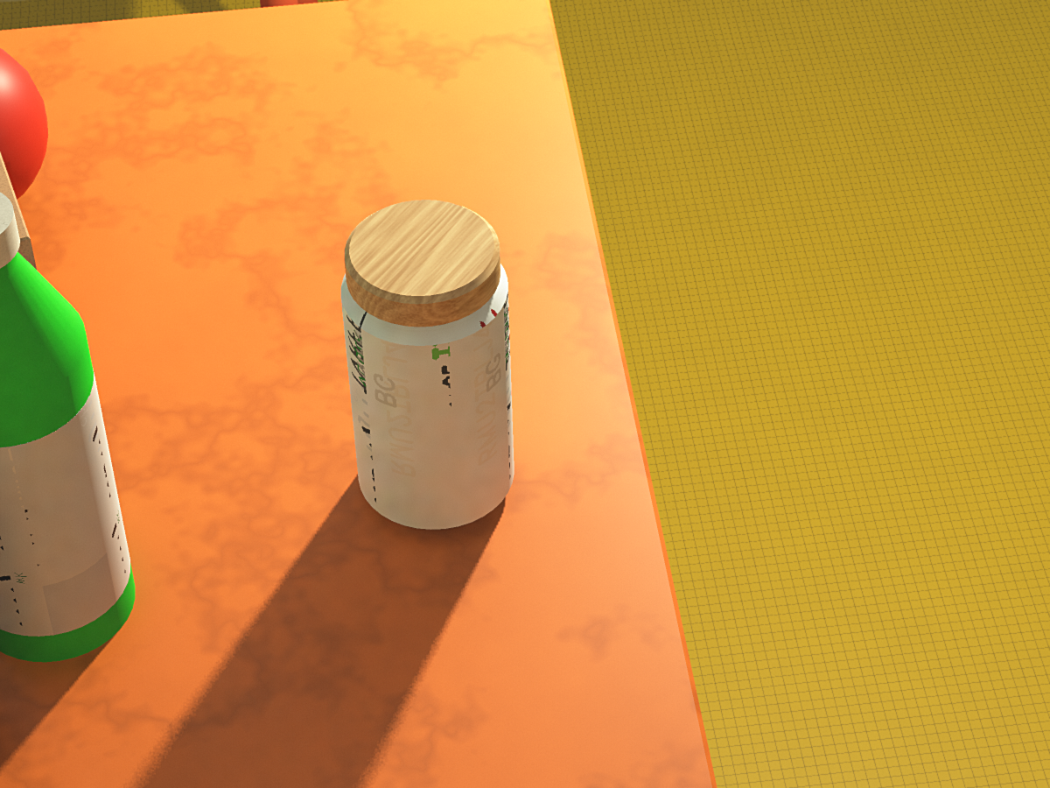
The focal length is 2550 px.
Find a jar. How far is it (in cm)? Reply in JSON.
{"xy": [429, 363], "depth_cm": 91.5}
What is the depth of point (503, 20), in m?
1.217
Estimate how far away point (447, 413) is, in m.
0.934
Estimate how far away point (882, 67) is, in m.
2.483
